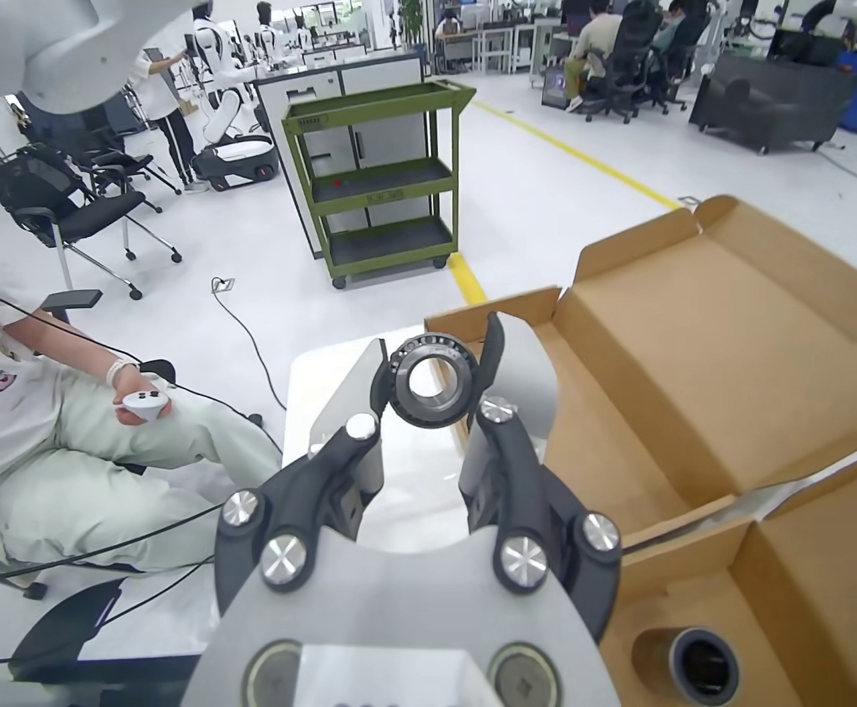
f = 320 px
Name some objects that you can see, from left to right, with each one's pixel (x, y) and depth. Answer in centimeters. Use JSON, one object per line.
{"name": "black office chair", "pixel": [89, 150], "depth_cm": 251.7}
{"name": "white humanoid robot", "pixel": [251, 158], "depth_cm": 272.0}
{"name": "white humanoid robot", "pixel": [270, 41], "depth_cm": 380.2}
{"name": "white humanoid robot", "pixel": [304, 38], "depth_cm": 404.0}
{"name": "gray metal cabinet", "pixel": [337, 150], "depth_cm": 147.8}
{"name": "green tool cart", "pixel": [434, 236], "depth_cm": 159.6}
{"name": "black office chair", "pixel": [625, 69], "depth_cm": 261.1}
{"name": "black office chair", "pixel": [673, 65], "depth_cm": 263.8}
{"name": "open cardboard box", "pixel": [705, 358], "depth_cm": 32.7}

